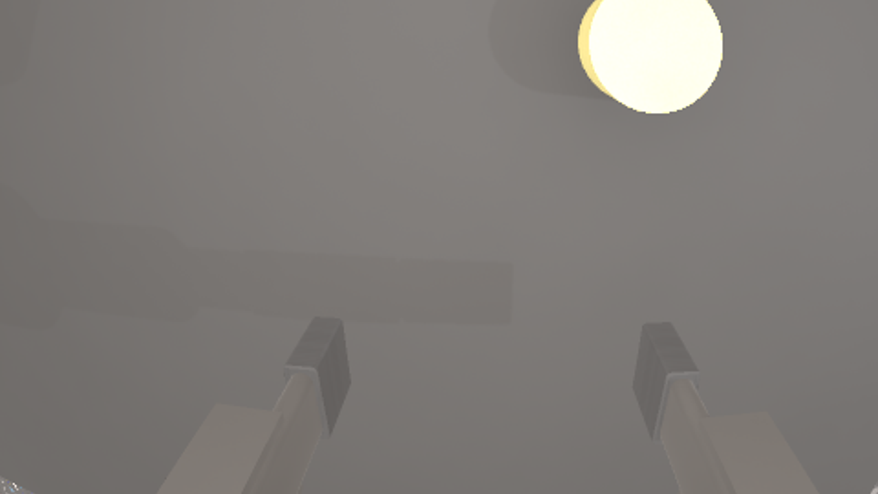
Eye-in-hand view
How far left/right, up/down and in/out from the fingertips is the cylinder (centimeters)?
Right by 4.1 cm / up by 8.1 cm / forward by 1.5 cm
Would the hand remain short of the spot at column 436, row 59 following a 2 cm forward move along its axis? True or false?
True
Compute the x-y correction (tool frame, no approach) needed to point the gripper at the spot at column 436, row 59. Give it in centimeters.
Left by 1.6 cm / up by 7.6 cm
